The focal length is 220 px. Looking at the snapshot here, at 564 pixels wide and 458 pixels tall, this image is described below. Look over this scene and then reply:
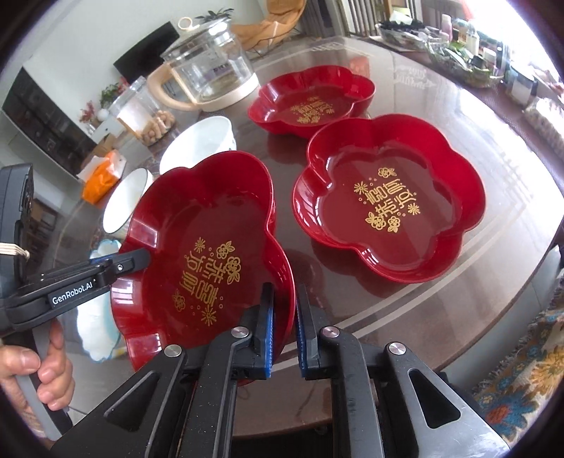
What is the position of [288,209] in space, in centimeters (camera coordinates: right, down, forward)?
(0.9, -2.5, 22.7)

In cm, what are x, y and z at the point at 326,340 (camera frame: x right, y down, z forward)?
(1.7, 3.9, 7.1)

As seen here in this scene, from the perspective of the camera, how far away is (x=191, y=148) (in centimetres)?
28.4

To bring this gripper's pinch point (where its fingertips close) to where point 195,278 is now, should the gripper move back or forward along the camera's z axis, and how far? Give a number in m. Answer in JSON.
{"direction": "forward", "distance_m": 0.029}

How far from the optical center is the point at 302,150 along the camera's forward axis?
0.846 ft

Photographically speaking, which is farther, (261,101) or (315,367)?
(261,101)

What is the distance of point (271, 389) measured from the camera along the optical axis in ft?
0.512

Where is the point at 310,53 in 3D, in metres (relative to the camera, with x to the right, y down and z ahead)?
(0.078, -0.458, 0.409)

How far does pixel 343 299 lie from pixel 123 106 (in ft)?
1.796

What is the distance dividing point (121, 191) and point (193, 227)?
0.746 feet

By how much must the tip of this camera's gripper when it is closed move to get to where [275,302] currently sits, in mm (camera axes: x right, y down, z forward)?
(-3, 0, -18)

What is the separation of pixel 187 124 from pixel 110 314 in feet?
1.328

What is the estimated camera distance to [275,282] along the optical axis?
13.2cm

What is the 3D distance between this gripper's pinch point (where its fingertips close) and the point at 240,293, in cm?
3.0

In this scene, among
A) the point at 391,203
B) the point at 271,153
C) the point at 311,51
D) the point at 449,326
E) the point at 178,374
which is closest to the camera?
the point at 178,374

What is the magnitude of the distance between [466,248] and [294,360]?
7.43 inches

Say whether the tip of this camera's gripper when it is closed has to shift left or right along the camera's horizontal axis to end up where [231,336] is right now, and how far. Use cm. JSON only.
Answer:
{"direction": "left", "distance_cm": 1.9}

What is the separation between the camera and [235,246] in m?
0.155

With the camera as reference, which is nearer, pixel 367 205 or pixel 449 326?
pixel 449 326

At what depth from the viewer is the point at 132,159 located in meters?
0.450

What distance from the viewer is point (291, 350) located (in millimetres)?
168

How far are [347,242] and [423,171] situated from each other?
0.117m

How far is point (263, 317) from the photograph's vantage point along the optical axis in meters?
0.087

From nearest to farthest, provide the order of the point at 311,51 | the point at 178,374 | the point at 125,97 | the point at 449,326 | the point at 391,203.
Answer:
the point at 178,374, the point at 449,326, the point at 391,203, the point at 125,97, the point at 311,51

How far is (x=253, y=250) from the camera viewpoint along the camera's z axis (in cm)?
14.8

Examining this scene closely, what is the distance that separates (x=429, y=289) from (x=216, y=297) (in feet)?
0.567

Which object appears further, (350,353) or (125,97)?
(125,97)
